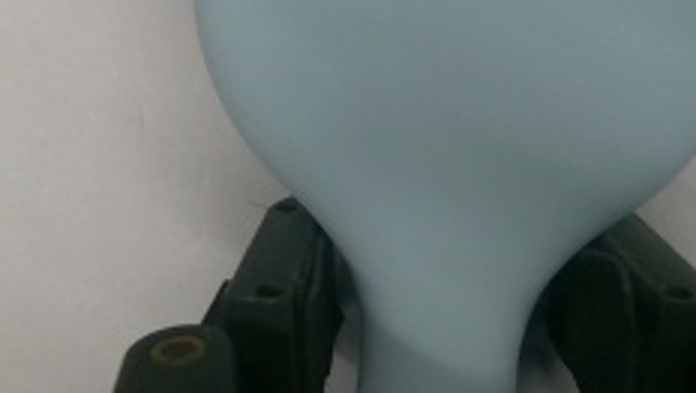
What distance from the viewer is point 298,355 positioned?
73 millimetres

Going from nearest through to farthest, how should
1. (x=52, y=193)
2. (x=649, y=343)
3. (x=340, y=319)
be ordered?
1. (x=649, y=343)
2. (x=340, y=319)
3. (x=52, y=193)

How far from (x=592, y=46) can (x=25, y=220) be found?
0.315ft

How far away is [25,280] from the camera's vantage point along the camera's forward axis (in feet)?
0.376

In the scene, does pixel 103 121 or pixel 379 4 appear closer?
pixel 379 4

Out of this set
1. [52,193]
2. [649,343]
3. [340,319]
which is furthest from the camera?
[52,193]

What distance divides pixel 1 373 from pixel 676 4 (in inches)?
4.56

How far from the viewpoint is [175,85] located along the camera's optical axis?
0.117 m

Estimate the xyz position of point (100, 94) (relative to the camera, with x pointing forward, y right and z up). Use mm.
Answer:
(117, -43, 18)

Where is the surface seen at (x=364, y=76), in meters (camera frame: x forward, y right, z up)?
(0.074, 0.002, 0.013)

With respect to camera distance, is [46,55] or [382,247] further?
[46,55]

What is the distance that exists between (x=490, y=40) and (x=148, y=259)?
0.071 metres

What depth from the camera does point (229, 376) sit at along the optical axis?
65 mm

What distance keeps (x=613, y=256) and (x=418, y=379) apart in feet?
0.095

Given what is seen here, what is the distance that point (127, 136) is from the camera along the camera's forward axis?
11.6cm

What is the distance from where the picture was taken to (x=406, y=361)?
8.2 centimetres

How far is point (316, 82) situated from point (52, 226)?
65 millimetres

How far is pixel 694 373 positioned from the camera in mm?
69

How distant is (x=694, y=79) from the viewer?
0.072 metres

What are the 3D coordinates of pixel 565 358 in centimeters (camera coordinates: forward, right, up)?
(8.8, 3.0, -2.3)

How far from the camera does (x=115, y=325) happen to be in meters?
0.113

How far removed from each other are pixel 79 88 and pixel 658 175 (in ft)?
0.312

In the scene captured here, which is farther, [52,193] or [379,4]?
[52,193]
